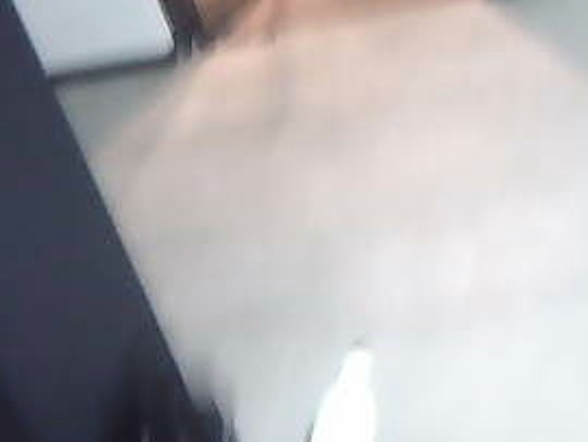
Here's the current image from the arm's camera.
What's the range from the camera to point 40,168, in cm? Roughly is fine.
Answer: 14 cm
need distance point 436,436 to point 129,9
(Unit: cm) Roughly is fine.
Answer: 170 cm
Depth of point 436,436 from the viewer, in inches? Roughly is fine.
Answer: 57 in
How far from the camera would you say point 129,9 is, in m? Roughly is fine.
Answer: 2.74 m
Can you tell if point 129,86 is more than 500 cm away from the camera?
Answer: no
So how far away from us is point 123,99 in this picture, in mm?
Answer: 2832 mm
